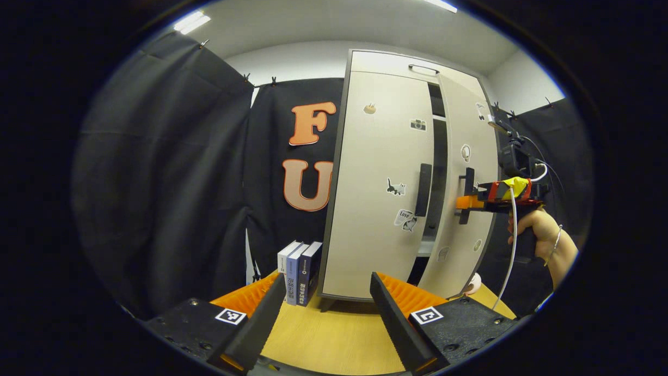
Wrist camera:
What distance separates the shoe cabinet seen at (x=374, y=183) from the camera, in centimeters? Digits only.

46.0

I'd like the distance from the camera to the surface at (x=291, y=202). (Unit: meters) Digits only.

1.080

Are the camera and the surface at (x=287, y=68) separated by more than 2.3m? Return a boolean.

false

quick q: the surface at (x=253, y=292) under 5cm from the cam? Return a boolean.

false

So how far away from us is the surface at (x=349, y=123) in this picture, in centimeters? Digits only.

46.9

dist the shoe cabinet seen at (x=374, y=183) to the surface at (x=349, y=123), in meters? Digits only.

0.207

